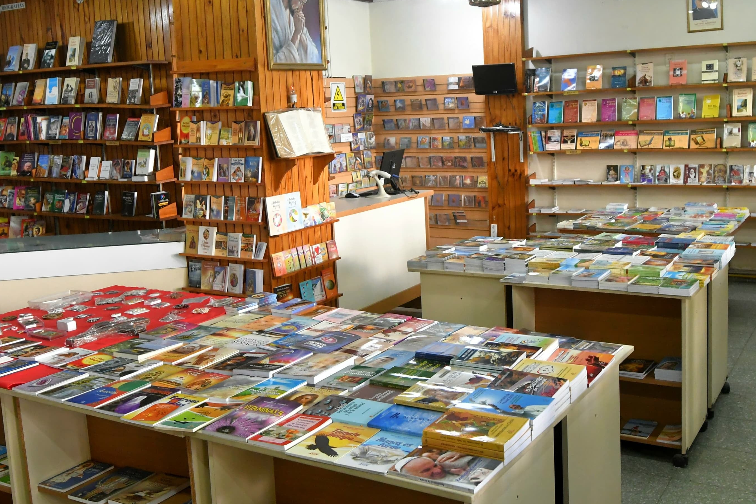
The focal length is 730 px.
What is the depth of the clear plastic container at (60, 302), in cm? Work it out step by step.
Opposite edges: (30, 308), (91, 292)
Real span ≈ 36.1 cm
Span in pixels = √((91 − 30)² + (308 − 292)²) = 63 px
Distance from the camera = focal length × real span / span in pixels = 730 × 36.1 / 63 = 418.3 cm
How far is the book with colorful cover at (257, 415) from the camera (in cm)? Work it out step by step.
Opposite edges: (201, 431), (302, 406)
Real span ≈ 35.2 cm
Span in pixels = √((302 − 201)² + (431 − 406)²) = 104 px
Distance from the camera = focal length × real span / span in pixels = 730 × 35.2 / 104 = 247.1 cm
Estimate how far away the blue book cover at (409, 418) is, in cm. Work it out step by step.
Opposite edges: (367, 425), (442, 413)
Real span ≈ 25.1 cm
Span in pixels = √((442 − 367)² + (425 − 413)²) = 76 px
Distance from the camera = focal length × real span / span in pixels = 730 × 25.1 / 76 = 241.1 cm
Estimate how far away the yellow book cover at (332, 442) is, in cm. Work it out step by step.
Opposite edges: (286, 452), (378, 431)
Real span ≈ 29.6 cm
Span in pixels = √((378 − 286)² + (452 − 431)²) = 94 px
Distance from the camera = focal length × real span / span in pixels = 730 × 29.6 / 94 = 229.9 cm
